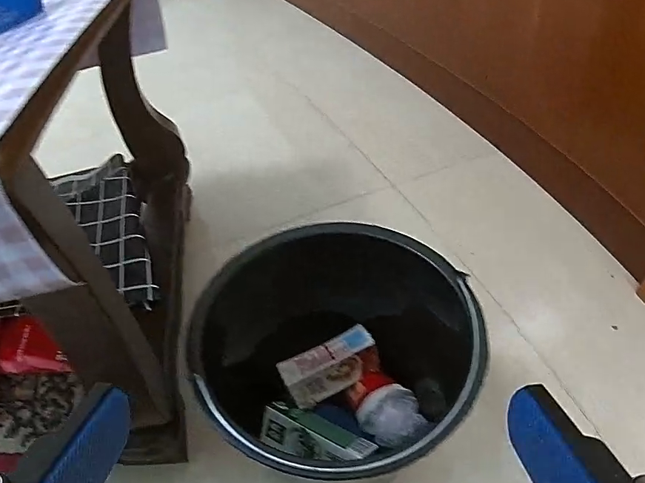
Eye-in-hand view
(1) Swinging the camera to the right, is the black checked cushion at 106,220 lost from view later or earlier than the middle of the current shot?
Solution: earlier
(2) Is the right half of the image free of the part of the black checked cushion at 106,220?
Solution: yes
